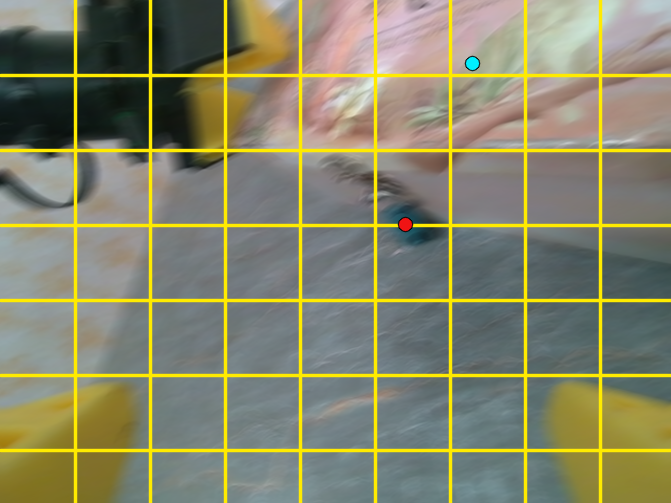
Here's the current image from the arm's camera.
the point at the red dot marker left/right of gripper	right
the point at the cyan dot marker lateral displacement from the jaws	right: 4 cm
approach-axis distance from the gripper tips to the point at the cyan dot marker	7 cm
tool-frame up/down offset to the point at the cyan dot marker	up: 7 cm
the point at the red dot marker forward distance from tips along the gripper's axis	13 cm
